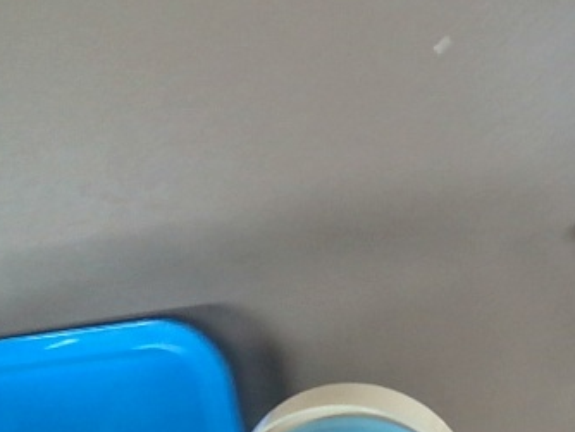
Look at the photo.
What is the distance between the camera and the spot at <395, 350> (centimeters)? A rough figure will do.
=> 33
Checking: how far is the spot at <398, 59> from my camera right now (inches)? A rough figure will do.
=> 12
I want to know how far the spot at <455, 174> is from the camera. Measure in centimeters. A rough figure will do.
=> 31
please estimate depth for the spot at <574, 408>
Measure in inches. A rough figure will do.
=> 12
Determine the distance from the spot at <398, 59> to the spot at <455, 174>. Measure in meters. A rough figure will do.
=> 0.06
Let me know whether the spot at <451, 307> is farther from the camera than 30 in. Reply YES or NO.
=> NO.
